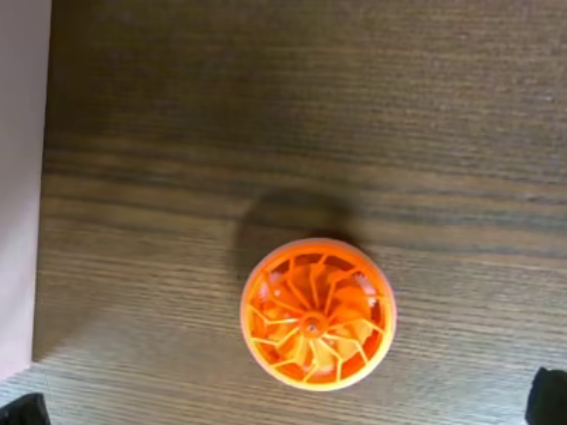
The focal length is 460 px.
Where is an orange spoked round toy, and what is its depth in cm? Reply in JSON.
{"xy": [318, 297], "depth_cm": 14.9}
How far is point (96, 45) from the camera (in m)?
0.185
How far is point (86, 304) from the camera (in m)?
0.196
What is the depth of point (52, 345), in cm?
20.1
